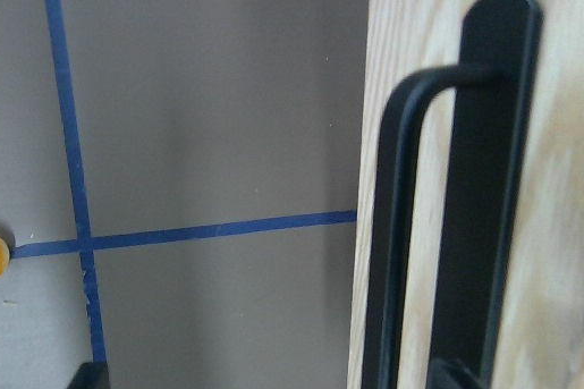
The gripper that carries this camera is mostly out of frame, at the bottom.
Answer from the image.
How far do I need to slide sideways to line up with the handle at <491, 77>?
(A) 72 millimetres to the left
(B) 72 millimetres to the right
B
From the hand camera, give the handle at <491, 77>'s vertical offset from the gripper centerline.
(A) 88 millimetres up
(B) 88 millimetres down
A
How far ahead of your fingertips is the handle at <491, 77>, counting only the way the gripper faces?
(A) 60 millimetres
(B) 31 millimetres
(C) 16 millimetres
B
